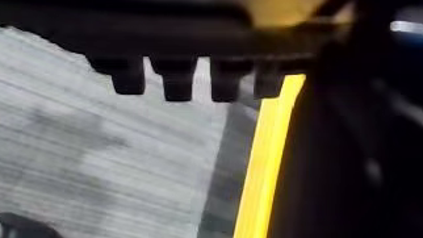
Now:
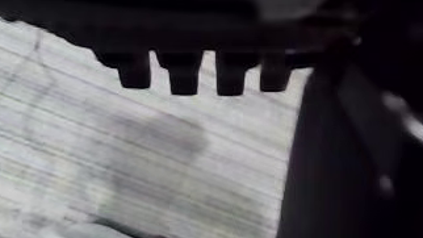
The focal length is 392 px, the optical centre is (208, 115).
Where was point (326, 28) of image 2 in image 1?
on the gripper
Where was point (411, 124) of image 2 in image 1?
on the gripper
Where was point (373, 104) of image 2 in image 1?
on the gripper
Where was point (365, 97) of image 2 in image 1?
on the gripper
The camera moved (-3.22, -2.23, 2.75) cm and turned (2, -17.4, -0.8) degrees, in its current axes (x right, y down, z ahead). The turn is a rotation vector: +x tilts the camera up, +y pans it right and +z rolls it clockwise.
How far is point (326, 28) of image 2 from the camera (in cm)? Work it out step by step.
Match in image 1: it moves with the camera, so can't triangulate
Depth ≈ 6.2 cm
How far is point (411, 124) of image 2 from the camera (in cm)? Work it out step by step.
Match in image 1: it moves with the camera, so can't triangulate
Depth ≈ 4.8 cm
